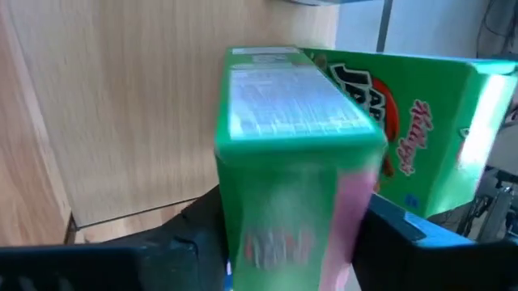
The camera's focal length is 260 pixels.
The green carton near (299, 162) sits 0.053m from the gripper's fingertips.
